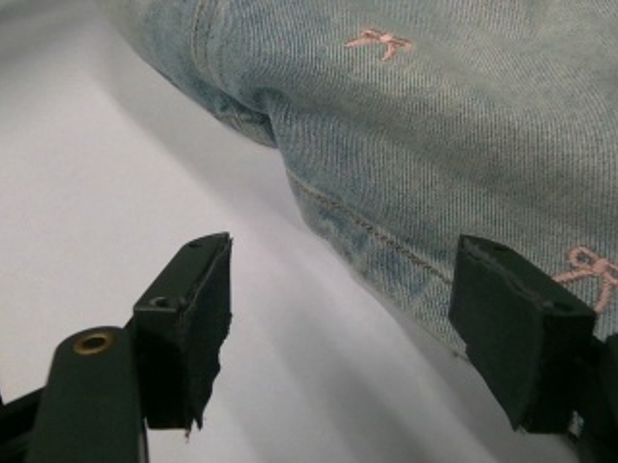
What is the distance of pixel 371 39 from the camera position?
14.4 centimetres

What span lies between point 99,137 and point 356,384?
172 mm

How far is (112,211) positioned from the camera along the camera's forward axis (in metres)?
0.178

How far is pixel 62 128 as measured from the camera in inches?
8.54

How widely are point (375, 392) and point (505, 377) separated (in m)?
0.052

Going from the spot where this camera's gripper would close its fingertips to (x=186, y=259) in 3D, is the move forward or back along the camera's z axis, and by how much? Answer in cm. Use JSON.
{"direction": "back", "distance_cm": 3.1}

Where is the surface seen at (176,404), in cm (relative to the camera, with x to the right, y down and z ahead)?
(-2.2, 2.8, 6.8)

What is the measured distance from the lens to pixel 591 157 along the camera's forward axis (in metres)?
0.123

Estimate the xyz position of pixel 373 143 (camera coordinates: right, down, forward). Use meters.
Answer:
(0.022, -0.030, 0.142)

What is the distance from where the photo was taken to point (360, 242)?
0.145 m

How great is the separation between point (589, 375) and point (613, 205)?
0.246ft

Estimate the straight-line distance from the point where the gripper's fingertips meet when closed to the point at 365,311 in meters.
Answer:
0.033

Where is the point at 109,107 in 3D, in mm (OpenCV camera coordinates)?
(-107, -67, 221)

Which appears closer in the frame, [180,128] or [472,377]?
[472,377]

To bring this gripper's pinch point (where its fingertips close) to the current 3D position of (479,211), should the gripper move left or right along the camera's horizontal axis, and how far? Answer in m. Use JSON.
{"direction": "right", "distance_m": 0.041}

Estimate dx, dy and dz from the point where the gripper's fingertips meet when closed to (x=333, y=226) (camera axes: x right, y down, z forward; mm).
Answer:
(2, -8, 39)

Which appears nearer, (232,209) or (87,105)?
(232,209)

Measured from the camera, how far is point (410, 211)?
129 millimetres

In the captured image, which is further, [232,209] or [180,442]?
[232,209]

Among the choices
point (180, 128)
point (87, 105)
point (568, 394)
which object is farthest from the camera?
point (87, 105)

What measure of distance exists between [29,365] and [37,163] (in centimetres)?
10.8

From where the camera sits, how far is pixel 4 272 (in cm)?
16.9

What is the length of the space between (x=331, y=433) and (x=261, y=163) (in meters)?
0.109

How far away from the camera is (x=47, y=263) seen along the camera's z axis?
16.8 cm

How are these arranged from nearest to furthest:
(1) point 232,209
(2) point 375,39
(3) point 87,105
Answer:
(2) point 375,39, (1) point 232,209, (3) point 87,105

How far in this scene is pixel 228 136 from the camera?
0.192 meters
